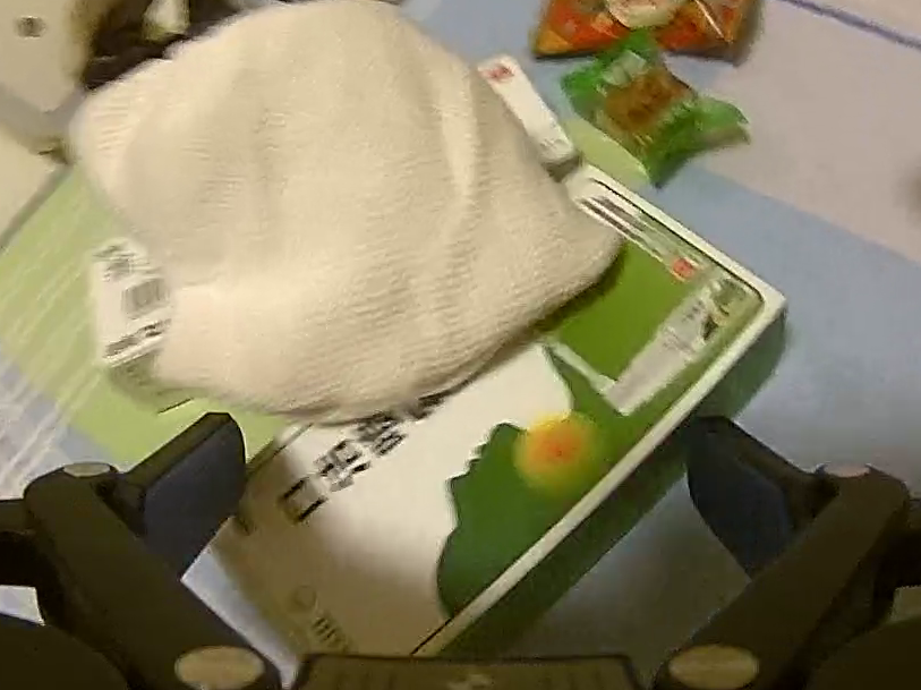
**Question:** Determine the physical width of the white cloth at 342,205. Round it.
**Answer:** 7 centimeters, roughly.

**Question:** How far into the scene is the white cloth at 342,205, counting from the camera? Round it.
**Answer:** Somewhere near 15 centimeters.

